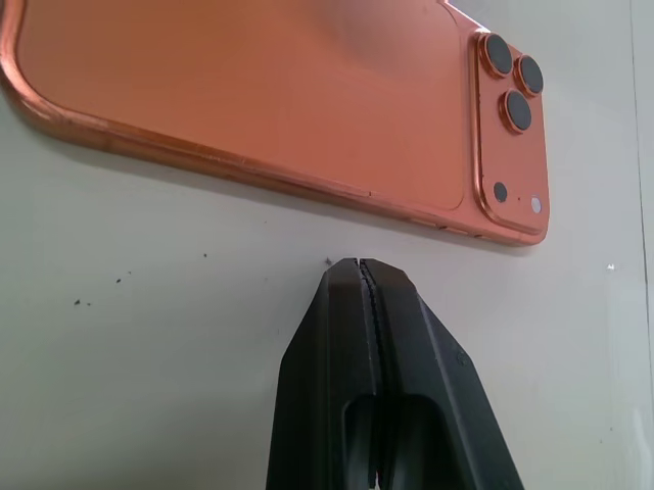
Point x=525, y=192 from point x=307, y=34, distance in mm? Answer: 97 mm
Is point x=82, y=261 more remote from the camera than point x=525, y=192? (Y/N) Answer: N
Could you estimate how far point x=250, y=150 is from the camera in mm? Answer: 89 mm
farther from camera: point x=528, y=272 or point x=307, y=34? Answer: point x=528, y=272
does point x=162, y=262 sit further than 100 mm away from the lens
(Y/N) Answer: N
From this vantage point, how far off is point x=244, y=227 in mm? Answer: 95 mm
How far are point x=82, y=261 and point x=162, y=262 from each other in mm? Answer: 15 mm
